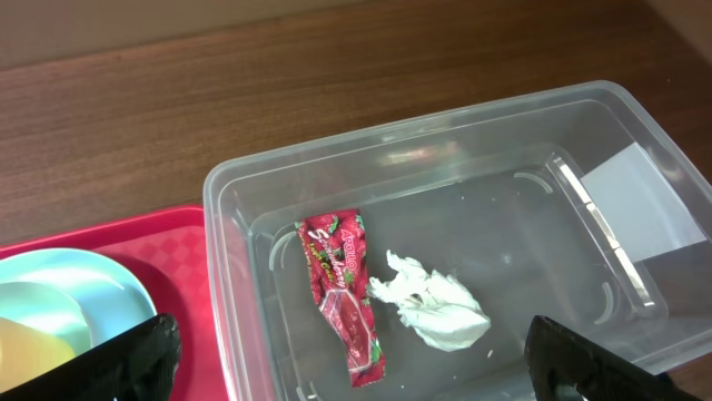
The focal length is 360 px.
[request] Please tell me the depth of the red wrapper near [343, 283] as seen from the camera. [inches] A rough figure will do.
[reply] Approximately 11 in.
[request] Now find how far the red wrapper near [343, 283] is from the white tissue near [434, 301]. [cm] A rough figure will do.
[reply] About 7 cm apart.
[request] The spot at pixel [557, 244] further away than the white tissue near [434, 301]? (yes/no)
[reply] Yes
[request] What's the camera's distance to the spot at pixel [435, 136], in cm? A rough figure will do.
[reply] It's about 26 cm away.
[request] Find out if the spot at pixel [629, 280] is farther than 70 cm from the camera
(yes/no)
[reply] No
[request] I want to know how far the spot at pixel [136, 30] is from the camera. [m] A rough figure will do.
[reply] Roughly 0.39 m.
